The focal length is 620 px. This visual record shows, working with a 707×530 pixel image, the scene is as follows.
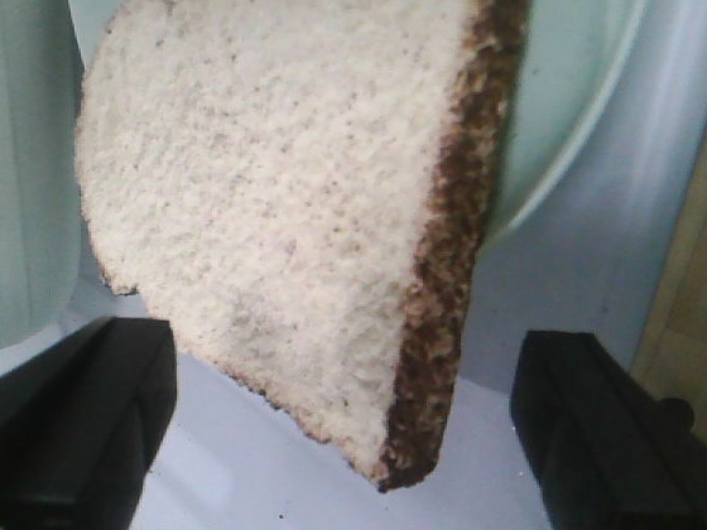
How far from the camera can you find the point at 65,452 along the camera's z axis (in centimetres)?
7.6

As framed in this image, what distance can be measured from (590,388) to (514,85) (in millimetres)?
55

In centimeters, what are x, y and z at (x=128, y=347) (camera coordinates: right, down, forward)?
(-3.5, 1.3, 9.8)

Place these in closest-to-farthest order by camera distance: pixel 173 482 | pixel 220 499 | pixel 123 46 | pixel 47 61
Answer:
1. pixel 123 46
2. pixel 47 61
3. pixel 220 499
4. pixel 173 482

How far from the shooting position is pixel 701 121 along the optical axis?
0.12m

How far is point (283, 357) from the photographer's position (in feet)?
0.48

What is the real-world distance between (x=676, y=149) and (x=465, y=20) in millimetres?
49

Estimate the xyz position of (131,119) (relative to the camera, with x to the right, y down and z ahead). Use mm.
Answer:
(-65, -42, 179)

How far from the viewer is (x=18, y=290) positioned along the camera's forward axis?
23.4 centimetres

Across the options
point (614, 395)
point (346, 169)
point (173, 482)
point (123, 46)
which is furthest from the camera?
point (173, 482)

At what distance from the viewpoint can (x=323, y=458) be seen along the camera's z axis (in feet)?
0.69

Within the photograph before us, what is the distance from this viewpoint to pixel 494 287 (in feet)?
0.50

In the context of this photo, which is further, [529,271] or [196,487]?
[196,487]

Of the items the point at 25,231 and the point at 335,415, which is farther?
the point at 25,231

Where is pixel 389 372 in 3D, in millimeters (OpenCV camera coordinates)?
(7, 22, 126)

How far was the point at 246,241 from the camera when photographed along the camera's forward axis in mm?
150

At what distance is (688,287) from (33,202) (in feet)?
2.77

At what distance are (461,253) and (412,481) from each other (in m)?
0.05

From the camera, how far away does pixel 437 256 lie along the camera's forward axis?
11.7 cm

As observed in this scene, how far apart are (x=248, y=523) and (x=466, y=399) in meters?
0.13

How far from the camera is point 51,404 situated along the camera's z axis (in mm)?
84

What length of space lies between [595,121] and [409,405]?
67mm
